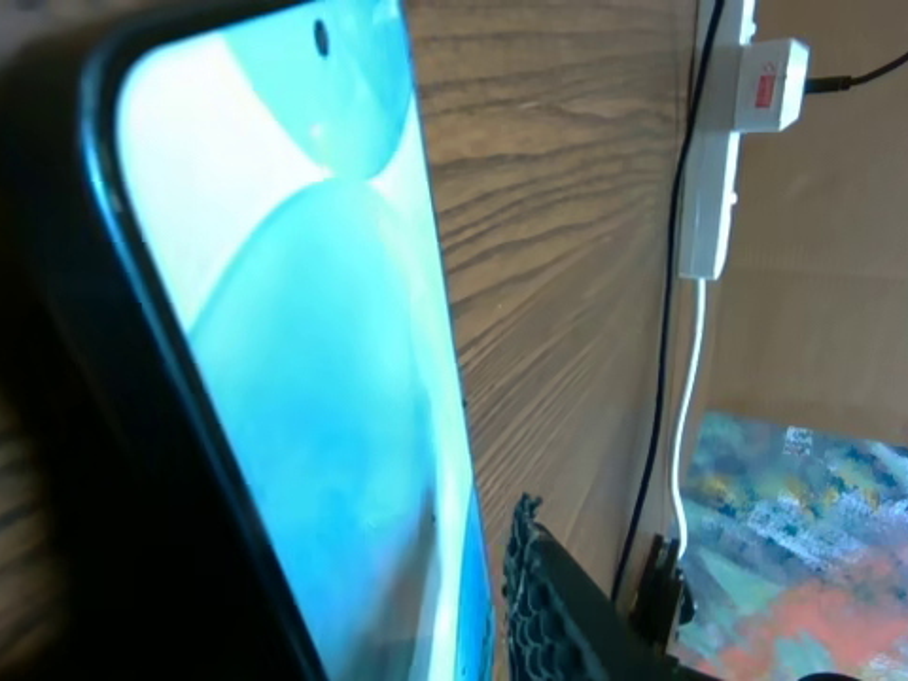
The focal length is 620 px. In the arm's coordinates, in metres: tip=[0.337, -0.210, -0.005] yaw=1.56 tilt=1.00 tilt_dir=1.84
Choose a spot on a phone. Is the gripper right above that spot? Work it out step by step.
Phone: pixel (214, 154)
Where the gripper would land: (314, 533)
Gap right in the picture: about -0.035 m
Gap up in the picture: about 0.058 m
Picture right, in the arm's axes = (cos(yaw), sin(yaw)) = (cos(1.56), sin(1.56)) = (0.011, 1.000)
Picture up, in the arm's axes = (-sin(yaw), cos(yaw)) = (-1.000, 0.011)
Move = gap right * picture right + gap up * picture up = -0.035 * (0.011, 1.000) + 0.058 * (-1.000, 0.011) = (-0.058, -0.034) m
Goal = tip + move = (0.337, -0.210) + (-0.058, -0.034) = (0.279, -0.244) m
Distance to move = sqrt((-0.058)^2 + (-0.034)^2) = 0.067 m
Lined up (within 0.02 m)? 0.067 >= 0.02, so no
